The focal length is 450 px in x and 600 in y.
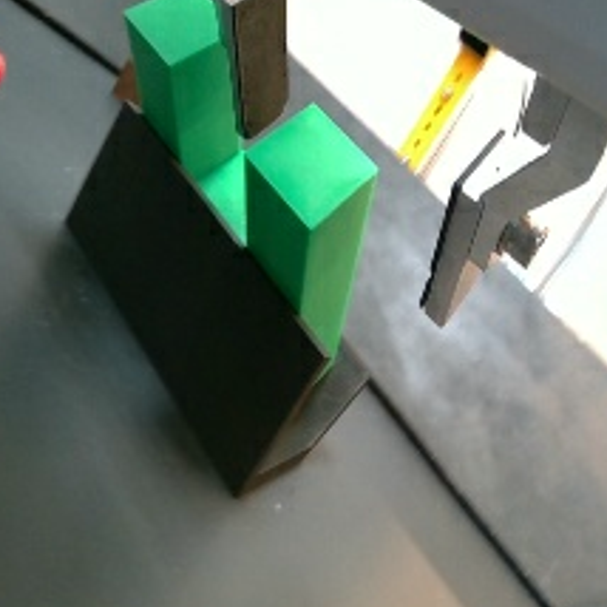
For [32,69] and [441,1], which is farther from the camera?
[32,69]

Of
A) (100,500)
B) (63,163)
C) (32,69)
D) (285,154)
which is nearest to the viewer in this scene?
(100,500)

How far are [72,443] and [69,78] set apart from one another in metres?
0.304

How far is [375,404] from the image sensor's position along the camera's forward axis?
1.165ft

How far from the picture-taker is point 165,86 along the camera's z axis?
0.157m

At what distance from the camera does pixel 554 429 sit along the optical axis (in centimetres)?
37.2

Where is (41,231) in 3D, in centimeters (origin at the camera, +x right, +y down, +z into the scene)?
(-10.3, -2.1, 17.5)

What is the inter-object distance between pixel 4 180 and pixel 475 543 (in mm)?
312

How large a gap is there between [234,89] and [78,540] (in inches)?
4.37

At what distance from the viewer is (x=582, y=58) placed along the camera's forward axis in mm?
59

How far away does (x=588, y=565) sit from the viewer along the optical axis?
32.4cm

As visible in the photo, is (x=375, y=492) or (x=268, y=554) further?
(x=375, y=492)

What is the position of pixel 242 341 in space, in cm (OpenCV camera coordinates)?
(-2.1, 1.0, 15.4)

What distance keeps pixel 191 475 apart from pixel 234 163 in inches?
3.97

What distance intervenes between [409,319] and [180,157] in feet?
0.905

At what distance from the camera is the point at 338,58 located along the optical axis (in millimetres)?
663

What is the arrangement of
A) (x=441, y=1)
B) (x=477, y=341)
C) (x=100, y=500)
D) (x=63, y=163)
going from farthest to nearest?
(x=477, y=341) > (x=63, y=163) > (x=100, y=500) > (x=441, y=1)

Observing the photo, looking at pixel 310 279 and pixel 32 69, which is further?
pixel 32 69

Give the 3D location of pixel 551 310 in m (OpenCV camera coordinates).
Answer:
(0.246, 0.005, 0.431)

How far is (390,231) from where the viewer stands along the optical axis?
0.450 meters

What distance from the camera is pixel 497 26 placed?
0.213ft

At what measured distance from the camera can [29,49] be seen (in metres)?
0.323

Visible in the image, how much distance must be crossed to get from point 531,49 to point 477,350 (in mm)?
362
